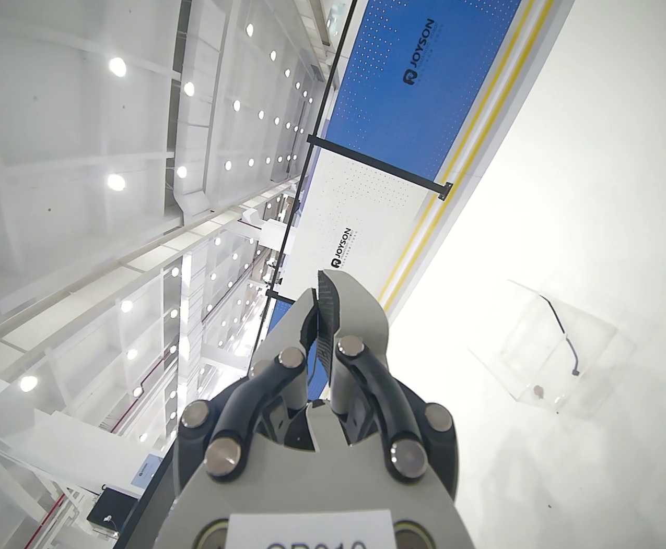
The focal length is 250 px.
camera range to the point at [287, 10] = 5.7m.
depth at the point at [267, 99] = 7.0m.
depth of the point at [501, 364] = 0.3m.
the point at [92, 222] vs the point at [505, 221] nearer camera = The point at [505, 221].
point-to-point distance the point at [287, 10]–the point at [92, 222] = 6.7m.
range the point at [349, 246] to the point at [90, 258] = 3.3m.
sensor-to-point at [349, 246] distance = 2.2m.
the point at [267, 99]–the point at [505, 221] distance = 8.5m.
